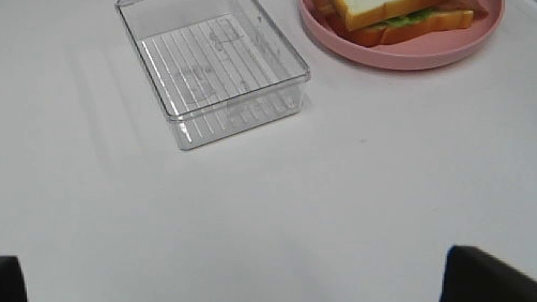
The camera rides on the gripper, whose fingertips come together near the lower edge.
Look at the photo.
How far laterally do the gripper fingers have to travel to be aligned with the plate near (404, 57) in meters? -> Right by 0.169 m.
